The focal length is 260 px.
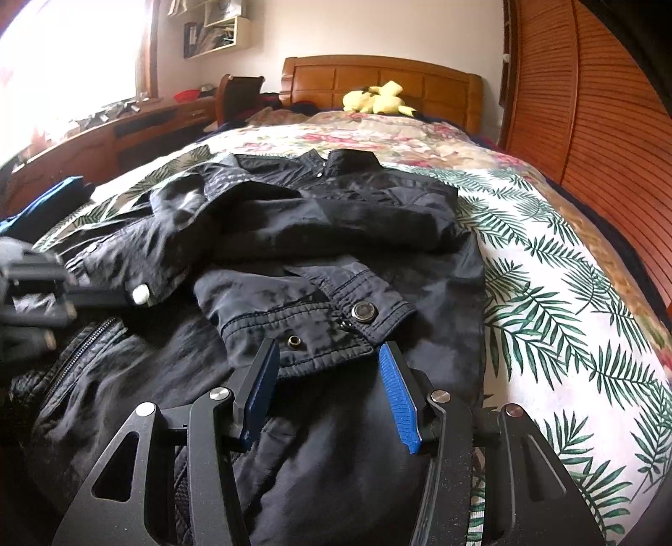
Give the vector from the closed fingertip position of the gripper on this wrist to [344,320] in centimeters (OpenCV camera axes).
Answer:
(0.9, -0.9, 4.1)

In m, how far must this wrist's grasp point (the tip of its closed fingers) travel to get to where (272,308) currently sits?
0.052

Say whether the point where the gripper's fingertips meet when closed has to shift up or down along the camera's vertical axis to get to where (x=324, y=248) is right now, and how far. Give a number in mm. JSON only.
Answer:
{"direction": "up", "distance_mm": 63}

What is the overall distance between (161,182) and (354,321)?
574 mm

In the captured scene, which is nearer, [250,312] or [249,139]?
[250,312]

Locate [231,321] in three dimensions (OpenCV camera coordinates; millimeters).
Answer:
(-59, 26, 148)

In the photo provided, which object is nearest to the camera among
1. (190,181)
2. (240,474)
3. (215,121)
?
(240,474)

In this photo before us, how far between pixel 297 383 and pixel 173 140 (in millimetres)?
1716

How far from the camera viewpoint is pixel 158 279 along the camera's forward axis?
160 mm

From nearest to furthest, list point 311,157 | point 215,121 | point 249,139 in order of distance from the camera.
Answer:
point 311,157
point 249,139
point 215,121

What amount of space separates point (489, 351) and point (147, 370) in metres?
0.234

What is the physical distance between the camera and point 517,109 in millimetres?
893

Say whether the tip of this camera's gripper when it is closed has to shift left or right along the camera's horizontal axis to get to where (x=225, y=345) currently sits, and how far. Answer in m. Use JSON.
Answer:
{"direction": "left", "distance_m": 0.065}

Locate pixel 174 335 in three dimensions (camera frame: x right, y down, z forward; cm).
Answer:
(-10.2, 3.8, 14.7)

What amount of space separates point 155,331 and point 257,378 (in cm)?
11.3

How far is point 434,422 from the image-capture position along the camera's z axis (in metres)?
0.067

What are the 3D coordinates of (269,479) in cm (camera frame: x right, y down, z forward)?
(-2.5, 8.7, 8.5)

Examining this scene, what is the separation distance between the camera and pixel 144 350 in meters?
0.132

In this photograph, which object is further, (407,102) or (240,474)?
(407,102)

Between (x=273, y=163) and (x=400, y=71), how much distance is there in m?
1.514

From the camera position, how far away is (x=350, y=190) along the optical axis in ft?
1.174

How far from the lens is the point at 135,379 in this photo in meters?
0.112

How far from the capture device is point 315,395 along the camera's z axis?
0.128 meters

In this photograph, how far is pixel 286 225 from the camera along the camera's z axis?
0.702 ft

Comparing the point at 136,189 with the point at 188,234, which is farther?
the point at 136,189

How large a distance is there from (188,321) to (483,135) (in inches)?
78.16

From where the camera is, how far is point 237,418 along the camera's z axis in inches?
2.62
